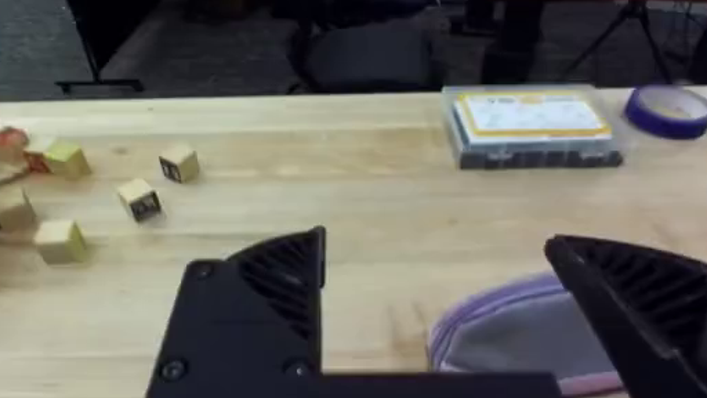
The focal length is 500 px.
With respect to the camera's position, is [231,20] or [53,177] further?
[231,20]

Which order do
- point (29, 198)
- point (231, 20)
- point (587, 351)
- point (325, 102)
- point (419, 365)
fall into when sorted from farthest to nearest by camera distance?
point (231, 20), point (325, 102), point (29, 198), point (419, 365), point (587, 351)

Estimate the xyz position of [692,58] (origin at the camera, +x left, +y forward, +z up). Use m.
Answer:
(-1.564, 2.411, 0.649)

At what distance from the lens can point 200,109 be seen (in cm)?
66.5

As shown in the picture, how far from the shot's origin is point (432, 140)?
620 millimetres

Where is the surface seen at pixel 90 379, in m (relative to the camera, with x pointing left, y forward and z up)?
(0.211, 0.394, -0.145)

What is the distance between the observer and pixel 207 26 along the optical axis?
279.5 cm

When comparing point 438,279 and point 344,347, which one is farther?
point 438,279

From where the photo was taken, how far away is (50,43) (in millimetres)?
2608

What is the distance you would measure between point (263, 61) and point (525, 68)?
1.319 metres

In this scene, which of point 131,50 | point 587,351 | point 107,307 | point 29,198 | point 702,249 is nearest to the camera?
point 587,351

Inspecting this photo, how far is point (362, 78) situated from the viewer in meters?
1.575

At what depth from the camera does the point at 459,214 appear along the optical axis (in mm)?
531

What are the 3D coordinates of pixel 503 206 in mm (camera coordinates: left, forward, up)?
(-157, 540, -8)

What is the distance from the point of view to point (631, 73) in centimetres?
231.6

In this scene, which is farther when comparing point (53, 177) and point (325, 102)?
point (325, 102)

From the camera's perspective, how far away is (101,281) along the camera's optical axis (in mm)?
463

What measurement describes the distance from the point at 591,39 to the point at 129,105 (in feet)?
8.029

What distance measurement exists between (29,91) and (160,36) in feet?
2.450

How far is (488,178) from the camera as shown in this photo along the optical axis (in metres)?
0.570

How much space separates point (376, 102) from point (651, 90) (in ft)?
1.163

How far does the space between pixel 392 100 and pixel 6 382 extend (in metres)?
0.523

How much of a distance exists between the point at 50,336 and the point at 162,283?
10.0cm
